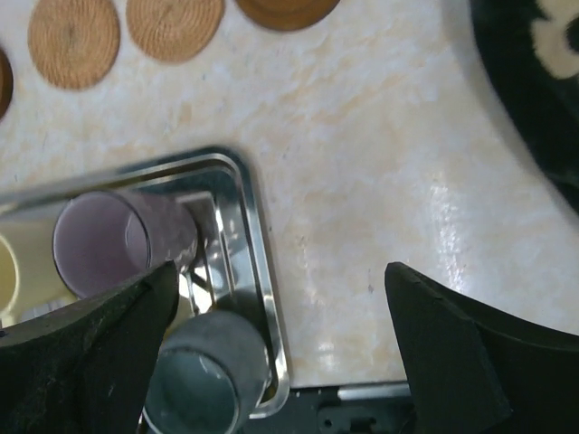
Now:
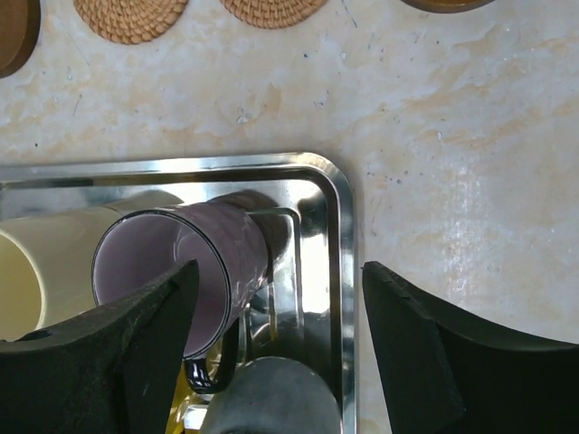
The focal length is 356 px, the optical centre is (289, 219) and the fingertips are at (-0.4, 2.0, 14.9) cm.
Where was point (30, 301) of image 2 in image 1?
[6, 281]
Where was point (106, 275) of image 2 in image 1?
[64, 248]
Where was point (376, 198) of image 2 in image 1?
[270, 172]
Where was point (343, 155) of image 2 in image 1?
[241, 144]
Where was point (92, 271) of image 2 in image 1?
[52, 248]
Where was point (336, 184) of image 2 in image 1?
[239, 167]
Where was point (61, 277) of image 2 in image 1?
[33, 263]
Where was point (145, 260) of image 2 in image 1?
[99, 241]
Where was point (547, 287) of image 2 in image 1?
[407, 216]
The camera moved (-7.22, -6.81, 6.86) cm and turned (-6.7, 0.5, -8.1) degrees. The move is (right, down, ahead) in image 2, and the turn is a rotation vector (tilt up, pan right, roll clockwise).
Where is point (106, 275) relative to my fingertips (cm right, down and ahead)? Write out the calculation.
Same point in image 1: (64, 248)
Lens distortion: small
Corrected for the turn = (64, 248) rotated by (6.7, -0.5, 8.1) degrees = (60, 174)
Parallax in y = 174 - 275 = -101 px
Pixels from centre = 174 - 219 = -45 px
Depth = (focal length · move down - pixels from centre · move ahead) / parallax = (356 · (-6.81) - (-45) · 6.86) / (-101) = (-2424.36 - (-308.7)) / (-101) = -2115.66 / (-101) = 20.9 cm
Right of the camera ≈ -10.9 cm
Down from the camera ≈ 3.3 cm
Offset = (right, down, depth) - fingertips = (-10.9, 3.3, 20.9) - (-0.4, 2.0, 14.9) = (-10.5, 1.3, 6.0) cm
Between the fingers? no
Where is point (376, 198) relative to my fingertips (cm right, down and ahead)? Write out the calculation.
Same point in image 1: (270, 172)
Lens distortion: small
Corrected for the turn = (270, 172) rotated by (6.7, -0.5, 8.1) degrees = (276, 126)
Parallax in x = 276 - 376 = -100 px
Pixels from centre = 276 - 289 = -13 px
Depth = (focal length · move right - pixels from centre · move ahead) / parallax = (356 · (-7.22) - (-13) · 6.86) / (-100) = (-2570.32 - (-89.18)) / (-100) = -2481.14 / (-100) = 24.8 cm
Right of the camera = (x - centre x) · depth / focal length = (376 - 289) · 24.8 / 356 = 6.1 cm
Down from the camera = (y - centre y) · depth / focal length = (198 - 219) · 24.8 / 356 = -1.5 cm
Offset = (right, down, depth) - fingertips = (6.1, -1.5, 24.8) - (-0.4, 2.0, 14.9) = (6.5, -3.5, 9.9) cm
Between the fingers? no
